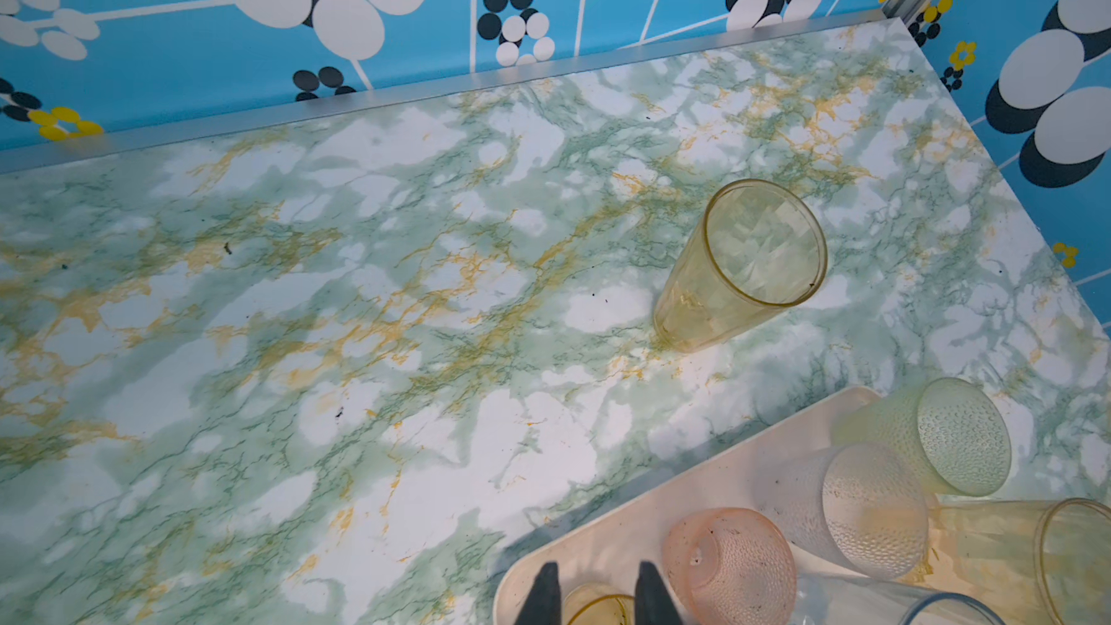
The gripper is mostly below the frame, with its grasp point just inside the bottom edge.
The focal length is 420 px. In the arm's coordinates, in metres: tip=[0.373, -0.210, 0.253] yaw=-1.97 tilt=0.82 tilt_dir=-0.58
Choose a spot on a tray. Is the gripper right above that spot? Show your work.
Tray: pixel (604, 549)
Going straight down, the gripper lands at: (533, 526)
Offset right in the image ≈ 0.055 m
Offset up in the image ≈ -0.016 m
Image right, in the arm's axes = (cos(yaw), sin(yaw)) = (cos(-1.97), sin(-1.97)) = (-0.389, -0.921)
Image up, in the arm's axes = (-sin(yaw), cos(yaw)) = (0.921, -0.389)
Move = offset right × image right + offset up × image up = 0.055 × (-0.389, -0.921) + (-0.016) × (0.921, -0.389) = (-0.036, -0.044) m
Target = tip + move = (0.373, -0.210) + (-0.036, -0.044) = (0.337, -0.254) m
Length of the move = √((-0.036)² + (-0.044)²) = 0.057 m
Lined up (within 0.02 m)? 0.057 ≥ 0.02, so no
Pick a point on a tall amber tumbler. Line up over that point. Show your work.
Tall amber tumbler: pixel (716, 301)
Going straight down, the gripper lands at: (533, 526)
Offset right in the image ≈ 0.103 m
Offset up in the image ≈ 0.127 m
Image right, in the arm's axes = (cos(yaw), sin(yaw)) = (cos(-1.97), sin(-1.97)) = (-0.389, -0.921)
Image up, in the arm's axes = (-sin(yaw), cos(yaw)) = (0.921, -0.389)
Move = offset right × image right + offset up × image up = 0.103 × (-0.389, -0.921) + 0.127 × (0.921, -0.389) = (0.077, -0.144) m
Target = tip + move = (0.373, -0.210) + (0.077, -0.144) = (0.450, -0.354) m
Length of the move = √(0.077² + (-0.144)²) = 0.163 m
Lined up already (within 0.02 m)? 0.163 ≥ 0.02, so no
